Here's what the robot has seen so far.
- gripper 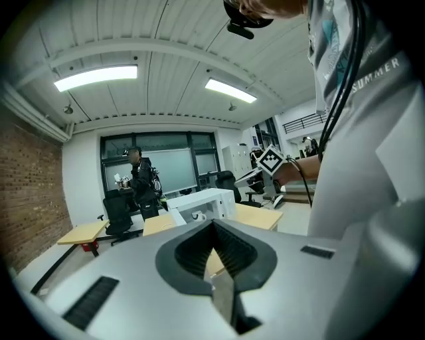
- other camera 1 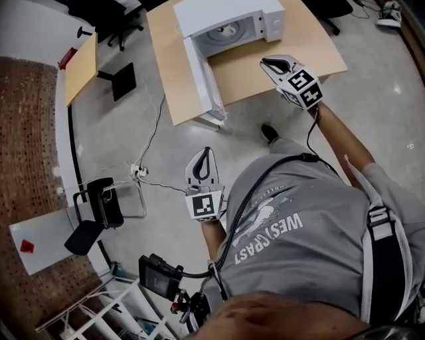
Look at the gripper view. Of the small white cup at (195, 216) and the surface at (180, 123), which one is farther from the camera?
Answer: The surface at (180, 123)
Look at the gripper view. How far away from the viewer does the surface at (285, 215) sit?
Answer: About 181 cm
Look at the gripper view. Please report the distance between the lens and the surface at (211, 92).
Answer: About 203 cm
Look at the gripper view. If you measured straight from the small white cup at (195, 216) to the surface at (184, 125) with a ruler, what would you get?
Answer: About 286 cm
